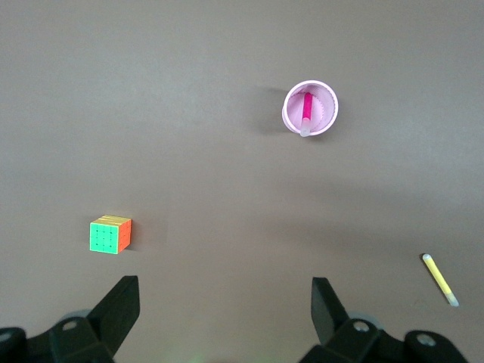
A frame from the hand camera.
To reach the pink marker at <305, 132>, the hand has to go right.
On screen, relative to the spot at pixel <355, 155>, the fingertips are lower.
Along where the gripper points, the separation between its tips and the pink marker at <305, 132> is 0.33 meters.
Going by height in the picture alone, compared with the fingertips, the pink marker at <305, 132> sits higher.
